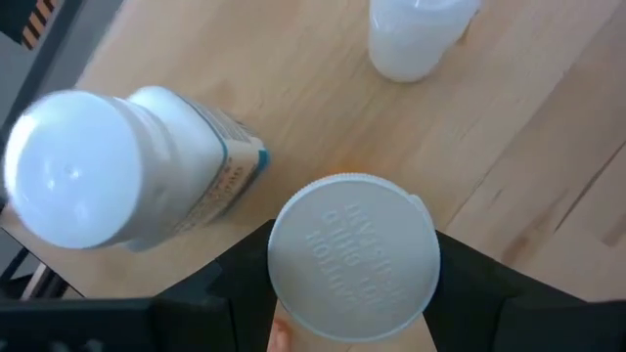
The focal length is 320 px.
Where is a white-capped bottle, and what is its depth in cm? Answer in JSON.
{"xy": [353, 256], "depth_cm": 8.1}
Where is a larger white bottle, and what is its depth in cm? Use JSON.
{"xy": [108, 171], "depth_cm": 7.4}
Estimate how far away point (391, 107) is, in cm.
14.5
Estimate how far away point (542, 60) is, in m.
0.14
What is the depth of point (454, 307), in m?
0.07
